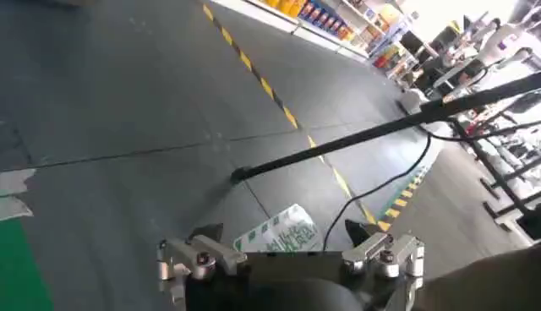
1. depth check: pixel (288,201) vs pixel (81,224), which is farther
Pixel (288,201)
2. Where along the depth axis is pixel (57,256), counting from the camera? Round it.
0.42 m
3. Which one is more distant from the lens: pixel (121,223) or pixel (458,191)?
Pixel (458,191)
4. how far pixel (95,46) from pixel (458,191)
Round it.
2.89 m
5. From this vantage point, how far off is pixel (342,185)? Round it.
1.17 m
